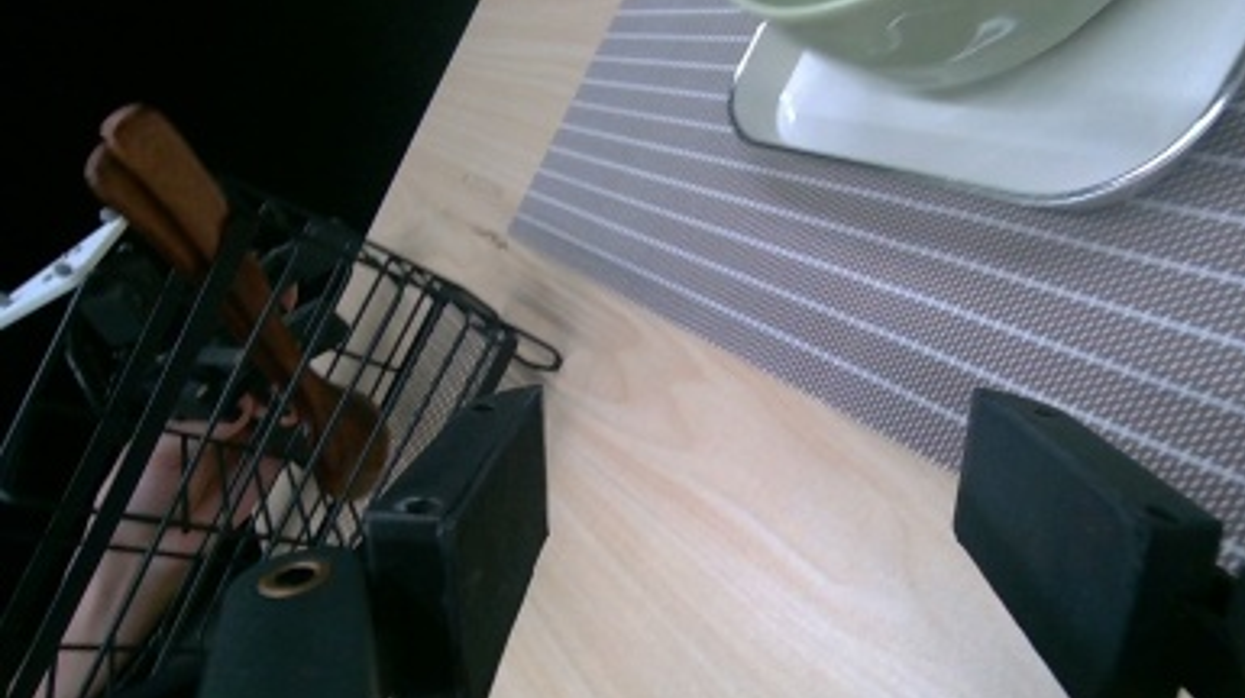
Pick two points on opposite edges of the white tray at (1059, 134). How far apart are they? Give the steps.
True size ≈ 14.6 cm
Opposite edges: (732, 100), (1230, 100)
Size in pixels = 1230 - 732 = 498 px
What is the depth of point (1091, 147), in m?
0.172
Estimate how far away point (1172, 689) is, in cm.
7.0
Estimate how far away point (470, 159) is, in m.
0.434
